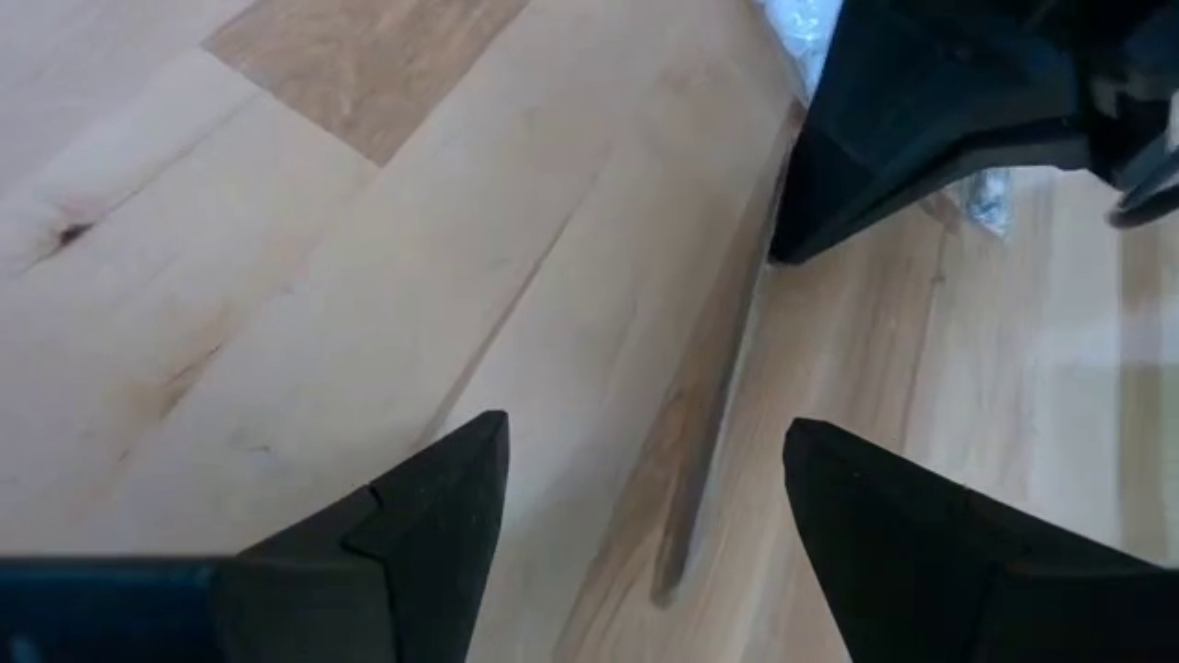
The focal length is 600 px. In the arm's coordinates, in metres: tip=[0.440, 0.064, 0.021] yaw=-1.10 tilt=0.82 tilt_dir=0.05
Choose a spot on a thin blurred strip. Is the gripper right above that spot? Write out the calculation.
Thin blurred strip: at (710, 424)
Where the gripper would land: (579, 462)
Gap right in the picture: about 0.036 m
Gap up in the picture: about 0.012 m
Picture right, in the arm's axes = (cos(yaw), sin(yaw)) = (cos(-1.10), sin(-1.10)) = (0.454, -0.891)
Picture up, in the arm's axes = (-sin(yaw), cos(yaw)) = (0.891, 0.454)
Move = gap right * picture right + gap up * picture up = 0.036 * (0.454, -0.891) + 0.012 * (0.891, 0.454) = (0.027, -0.027) m
New position = tip + move = (0.440, 0.064) + (0.027, -0.027) = (0.467, 0.037) m
Distance to move = sqrt(0.027^2 + (-0.027)^2) = 0.038 m
Lined up (within 0.02 m)? 0.038 >= 0.02, so no
